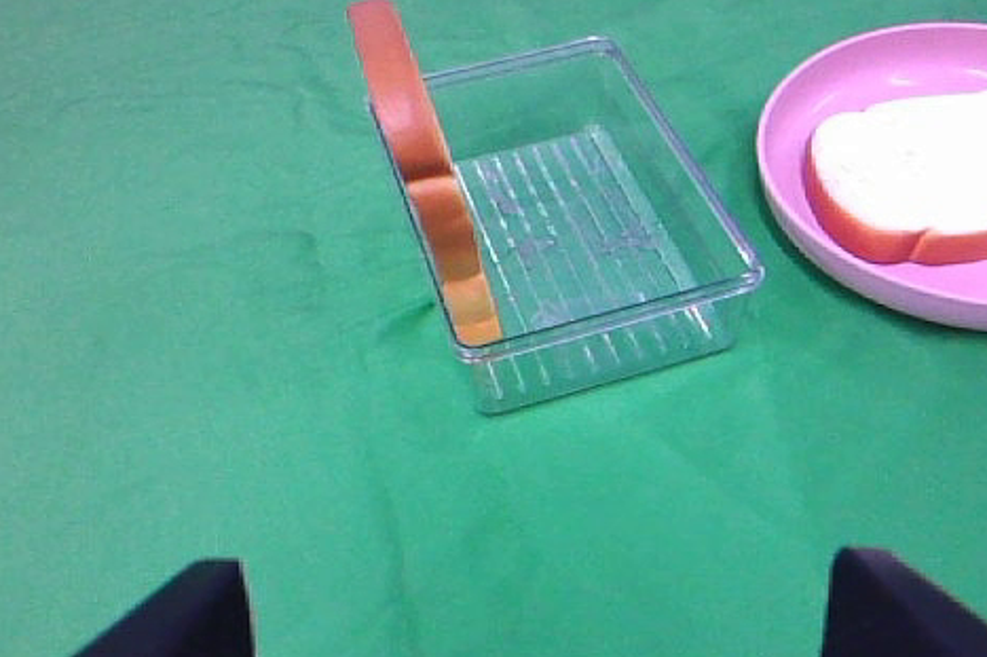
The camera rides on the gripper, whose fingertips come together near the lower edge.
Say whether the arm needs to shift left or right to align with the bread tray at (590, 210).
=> Right, as far as I can tell.
